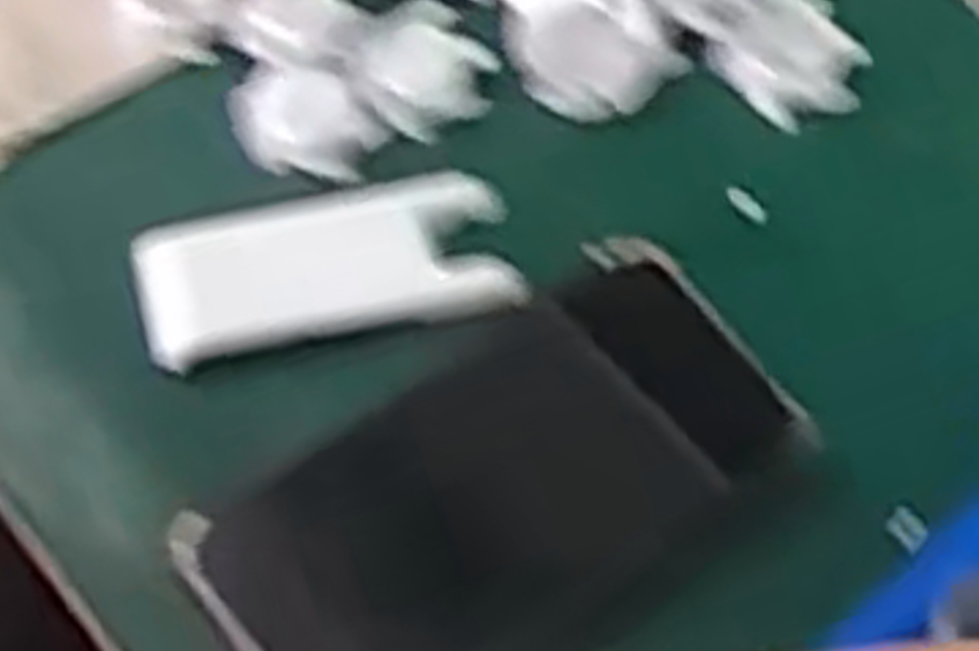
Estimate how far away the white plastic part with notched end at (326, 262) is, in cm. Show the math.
Edges: (136, 292), (505, 217)
Physical span: about 10.8 cm
Span in pixels = sqrt((505 - 136)^2 + (292 - 217)^2) = 377 px
Focal length: about 1920 px
Depth = focal length * physical span / span in pixels = 1920 * 10.8 / 377 = 55.0 cm
